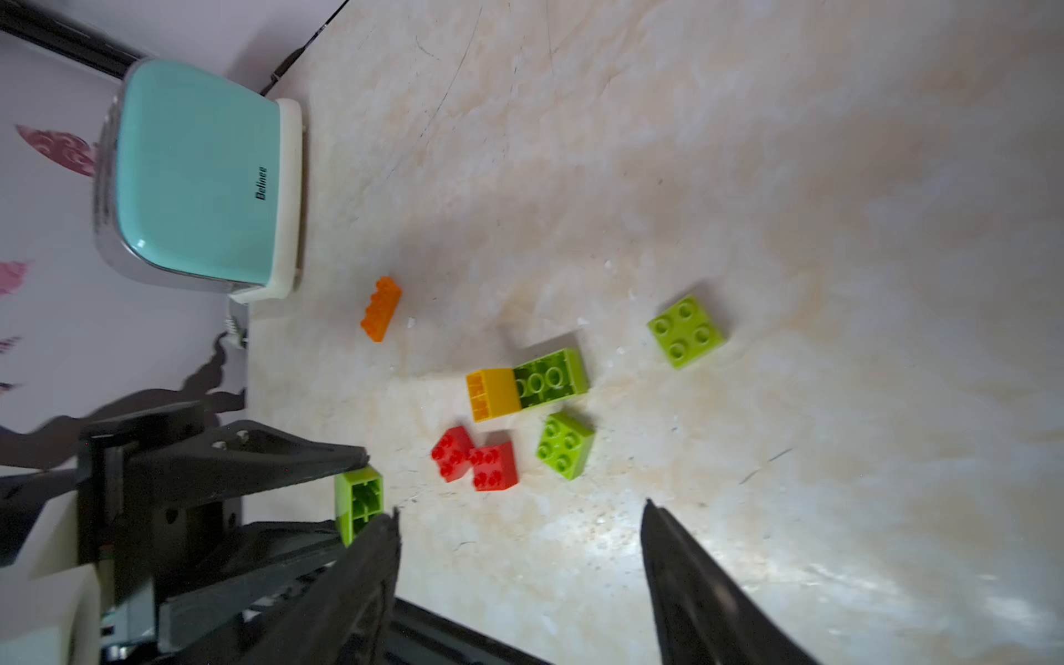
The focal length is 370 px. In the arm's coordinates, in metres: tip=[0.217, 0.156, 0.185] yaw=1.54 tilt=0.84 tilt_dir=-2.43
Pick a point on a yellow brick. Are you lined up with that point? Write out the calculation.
Yellow brick: at (492, 393)
Going straight down, the gripper lands at: (689, 436)
Gap right in the image ≈ -0.114 m
Gap up in the image ≈ 0.022 m
Image right, in the arm's axes = (cos(yaw), sin(yaw)) = (cos(1.54), sin(1.54)) = (0.031, 1.000)
Image up, in the arm's axes = (-sin(yaw), cos(yaw)) = (-1.000, 0.031)
Move = gap right · image right + gap up · image up = -0.114 · (0.031, 1.000) + 0.022 · (-1.000, 0.031) = (-0.026, -0.113) m
Goal = tip + move = (0.217, 0.156) + (-0.026, -0.113) = (0.191, 0.043) m
Distance to move = √((-0.026)² + (-0.113)²) = 0.116 m
Lined up (within 0.02 m)? 0.116 ≥ 0.02, so no
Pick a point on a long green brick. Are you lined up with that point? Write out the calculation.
Long green brick: at (550, 374)
Going straight down, the gripper lands at: (689, 436)
Gap right in the image ≈ -0.088 m
Gap up in the image ≈ 0.034 m
Image right, in the arm's axes = (cos(yaw), sin(yaw)) = (cos(1.54), sin(1.54)) = (0.031, 1.000)
Image up, in the arm's axes = (-sin(yaw), cos(yaw)) = (-1.000, 0.031)
Move = gap right · image right + gap up · image up = -0.088 · (0.031, 1.000) + 0.034 · (-1.000, 0.031) = (-0.037, -0.087) m
Goal = tip + move = (0.217, 0.156) + (-0.037, -0.087) = (0.180, 0.069) m
Distance to move = √((-0.037)² + (-0.087)²) = 0.095 m
Lined up (within 0.02 m)? 0.095 ≥ 0.02, so no
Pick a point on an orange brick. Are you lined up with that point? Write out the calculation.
Orange brick: at (382, 307)
Going straight down, the gripper lands at: (689, 436)
Gap right in the image ≈ -0.304 m
Gap up in the image ≈ 0.099 m
Image right, in the arm's axes = (cos(yaw), sin(yaw)) = (cos(1.54), sin(1.54)) = (0.031, 1.000)
Image up, in the arm's axes = (-sin(yaw), cos(yaw)) = (-1.000, 0.031)
Move = gap right · image right + gap up · image up = -0.304 · (0.031, 1.000) + 0.099 · (-1.000, 0.031) = (-0.108, -0.301) m
Goal = tip + move = (0.217, 0.156) + (-0.108, -0.301) = (0.109, -0.145) m
Distance to move = √((-0.108)² + (-0.301)²) = 0.320 m
Lined up (within 0.02 m)? 0.320 ≥ 0.02, so no
